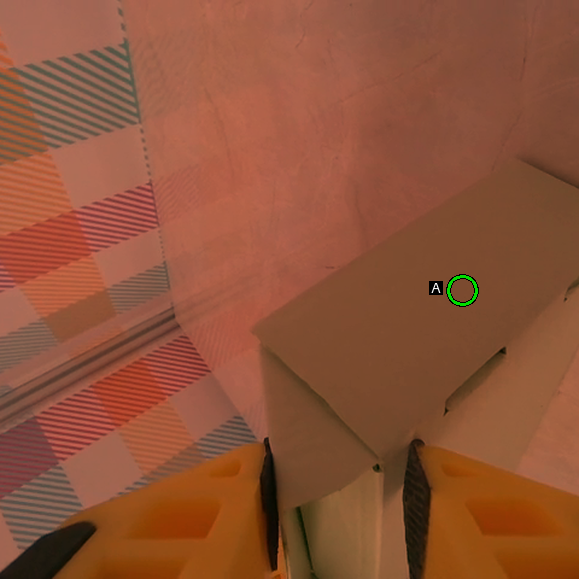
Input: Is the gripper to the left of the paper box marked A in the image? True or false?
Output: true
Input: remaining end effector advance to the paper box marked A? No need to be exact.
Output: 0.03 meters
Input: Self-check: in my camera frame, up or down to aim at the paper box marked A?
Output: up
